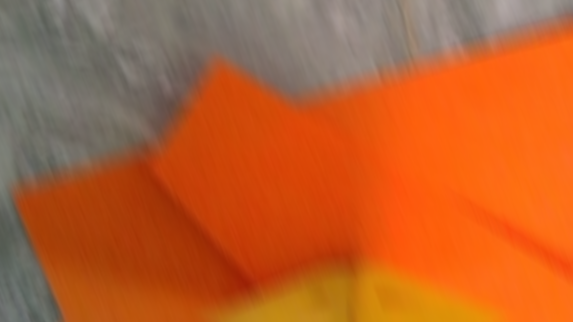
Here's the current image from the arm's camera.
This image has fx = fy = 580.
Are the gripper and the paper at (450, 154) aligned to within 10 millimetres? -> Nope.
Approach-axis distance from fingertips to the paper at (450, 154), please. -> About 10 millimetres.
